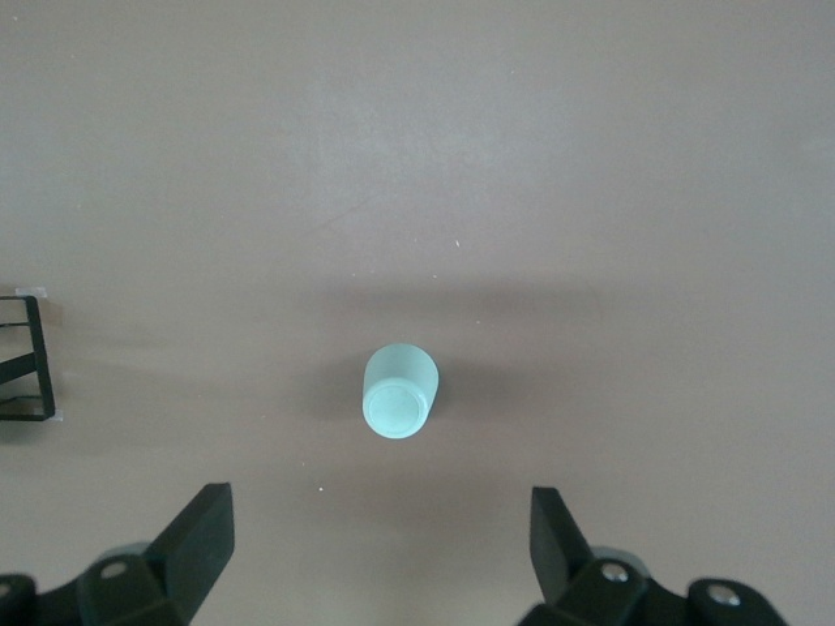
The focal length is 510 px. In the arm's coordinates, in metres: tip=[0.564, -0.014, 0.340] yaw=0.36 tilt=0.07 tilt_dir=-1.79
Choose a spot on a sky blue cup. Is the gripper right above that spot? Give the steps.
Sky blue cup: at (401, 374)
Spot straight below the gripper: (418, 315)
Gap right in the image ≈ -0.014 m
Gap up in the image ≈ -0.041 m
Image right, in the arm's axes = (cos(yaw), sin(yaw)) = (cos(0.36), sin(0.36)) = (0.936, 0.352)
Image up, in the arm's axes = (-sin(yaw), cos(yaw)) = (-0.352, 0.936)
Move = gap right * image right + gap up * image up = -0.014 * (0.936, 0.352) + (-0.041) * (-0.352, 0.936) = (0.001, -0.043) m
New position = tip + move = (0.564, -0.014) + (0.001, -0.043) = (0.565, -0.057) m
Length of the move = sqrt(0.001^2 + (-0.043)^2) = 0.043 m
Lined up (within 0.02 m)? 0.043 >= 0.02, so no
